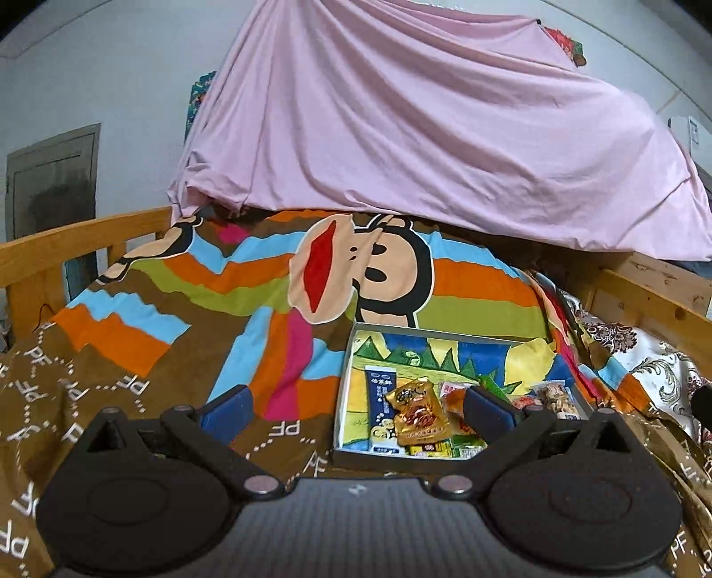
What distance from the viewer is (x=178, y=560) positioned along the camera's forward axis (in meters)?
0.03

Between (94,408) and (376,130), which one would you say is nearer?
(94,408)

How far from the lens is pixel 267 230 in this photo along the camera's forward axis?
666mm

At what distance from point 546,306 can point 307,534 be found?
66.4cm

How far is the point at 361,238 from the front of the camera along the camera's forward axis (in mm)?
630

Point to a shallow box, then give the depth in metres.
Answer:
(344, 379), 0.400 metres

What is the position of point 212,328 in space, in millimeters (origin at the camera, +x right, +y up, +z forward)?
(-196, -27, 412)

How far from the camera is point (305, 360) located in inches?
15.80

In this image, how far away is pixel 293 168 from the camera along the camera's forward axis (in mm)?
770

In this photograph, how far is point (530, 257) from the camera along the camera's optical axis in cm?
84.9

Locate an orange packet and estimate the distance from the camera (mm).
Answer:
(453,398), 390 mm

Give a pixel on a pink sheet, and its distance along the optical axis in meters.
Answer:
[423, 132], 0.695 meters

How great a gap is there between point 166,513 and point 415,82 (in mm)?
888

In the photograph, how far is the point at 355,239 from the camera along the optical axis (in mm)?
626

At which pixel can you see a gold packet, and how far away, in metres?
[417, 413], 0.360 metres

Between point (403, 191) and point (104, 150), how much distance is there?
118.9 centimetres

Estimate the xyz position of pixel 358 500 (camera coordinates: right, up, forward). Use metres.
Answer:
(0.000, -0.036, 0.054)

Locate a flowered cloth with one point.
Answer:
[645,355]

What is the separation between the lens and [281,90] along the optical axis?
76.1 cm

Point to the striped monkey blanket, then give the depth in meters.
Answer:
(400,271), 0.603 meters

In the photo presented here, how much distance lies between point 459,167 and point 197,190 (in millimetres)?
605

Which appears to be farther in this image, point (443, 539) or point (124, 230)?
point (124, 230)

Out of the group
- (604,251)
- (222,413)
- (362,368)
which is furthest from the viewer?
(604,251)
